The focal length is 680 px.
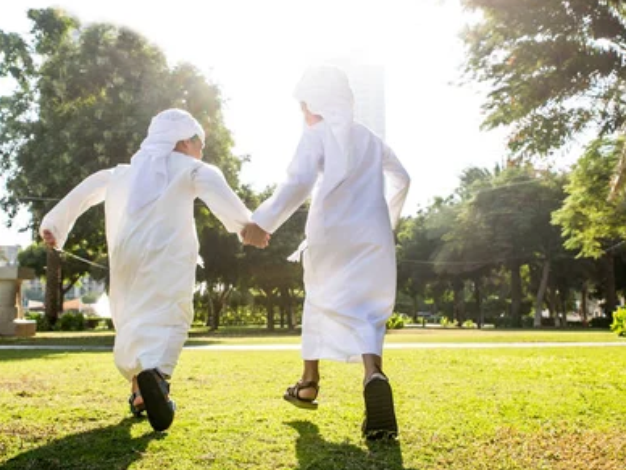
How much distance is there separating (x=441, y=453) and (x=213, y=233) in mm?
28364

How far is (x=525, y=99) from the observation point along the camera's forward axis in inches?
583

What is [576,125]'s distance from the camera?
666 inches

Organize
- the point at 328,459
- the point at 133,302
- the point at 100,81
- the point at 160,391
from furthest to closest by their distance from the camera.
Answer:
the point at 100,81
the point at 133,302
the point at 160,391
the point at 328,459

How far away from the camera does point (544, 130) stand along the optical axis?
1639cm

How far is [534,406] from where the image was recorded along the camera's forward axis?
4.45 meters

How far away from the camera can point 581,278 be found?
49.0 meters

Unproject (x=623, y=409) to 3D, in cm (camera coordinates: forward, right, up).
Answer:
(431, 194, -109)

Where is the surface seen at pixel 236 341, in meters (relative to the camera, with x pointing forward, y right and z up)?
(16.77, -1.88, -2.61)

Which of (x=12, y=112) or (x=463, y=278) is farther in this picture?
(x=463, y=278)

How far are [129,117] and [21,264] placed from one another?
41021 millimetres

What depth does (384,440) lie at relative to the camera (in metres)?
3.42

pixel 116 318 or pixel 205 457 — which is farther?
pixel 116 318

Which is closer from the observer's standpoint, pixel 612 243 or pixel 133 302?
pixel 133 302

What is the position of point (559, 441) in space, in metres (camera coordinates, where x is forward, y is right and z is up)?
(3.34, 1.19, -1.00)

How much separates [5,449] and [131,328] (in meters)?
1.08

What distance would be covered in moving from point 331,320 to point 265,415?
70cm

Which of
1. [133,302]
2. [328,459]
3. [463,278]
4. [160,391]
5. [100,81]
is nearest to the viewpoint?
[328,459]

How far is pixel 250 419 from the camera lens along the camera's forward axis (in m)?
4.01

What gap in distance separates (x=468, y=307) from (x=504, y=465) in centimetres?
7775

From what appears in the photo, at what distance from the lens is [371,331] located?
3.92 metres

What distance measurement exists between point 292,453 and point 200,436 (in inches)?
23.0

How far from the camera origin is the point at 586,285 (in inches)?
2244
